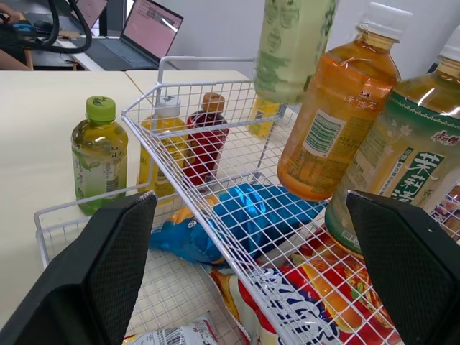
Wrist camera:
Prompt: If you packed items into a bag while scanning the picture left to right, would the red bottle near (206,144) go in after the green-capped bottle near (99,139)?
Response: Yes.

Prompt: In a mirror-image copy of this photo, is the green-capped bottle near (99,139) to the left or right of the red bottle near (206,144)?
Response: Right.

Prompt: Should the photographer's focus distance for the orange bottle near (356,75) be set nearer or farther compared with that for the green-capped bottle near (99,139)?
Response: Nearer.

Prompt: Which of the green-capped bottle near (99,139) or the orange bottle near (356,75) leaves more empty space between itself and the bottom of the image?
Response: The orange bottle.

